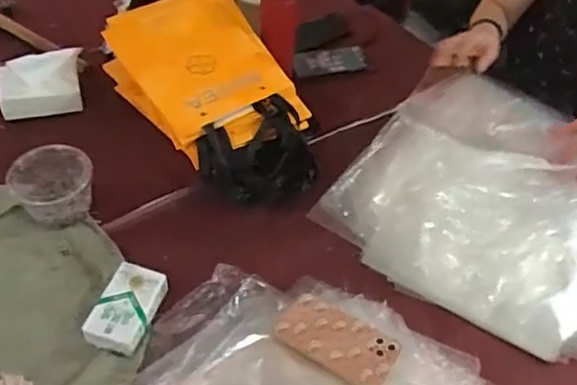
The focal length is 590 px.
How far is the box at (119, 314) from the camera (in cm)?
79.6
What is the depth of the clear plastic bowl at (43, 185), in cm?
88.3
